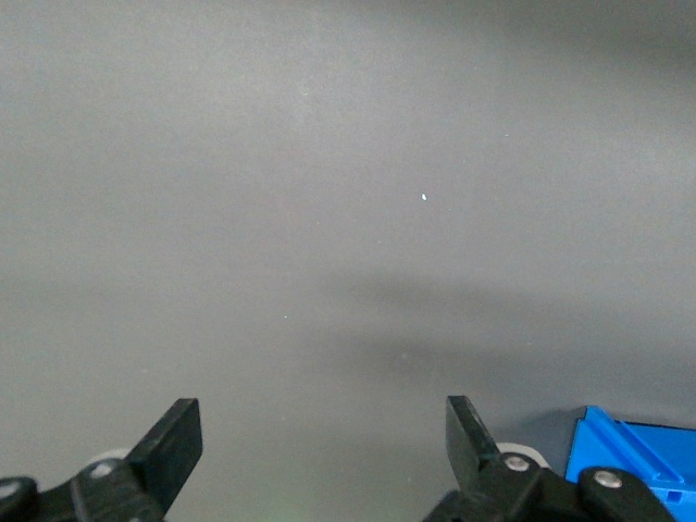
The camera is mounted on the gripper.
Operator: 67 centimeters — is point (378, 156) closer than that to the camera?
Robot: Yes
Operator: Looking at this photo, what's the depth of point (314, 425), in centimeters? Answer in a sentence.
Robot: Along the camera's viewing axis, point (314, 425) is 56.2 centimeters out.
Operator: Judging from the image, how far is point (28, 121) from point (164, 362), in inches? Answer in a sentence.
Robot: Between point (28, 121) and point (164, 362), the distance is 13.0 inches.
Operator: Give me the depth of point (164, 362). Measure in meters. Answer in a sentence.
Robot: The z-distance from the camera to point (164, 362) is 0.549 meters.
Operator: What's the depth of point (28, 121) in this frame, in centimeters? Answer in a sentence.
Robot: Point (28, 121) appears at a camera distance of 48.9 centimeters.
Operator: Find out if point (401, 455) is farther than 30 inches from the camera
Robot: No
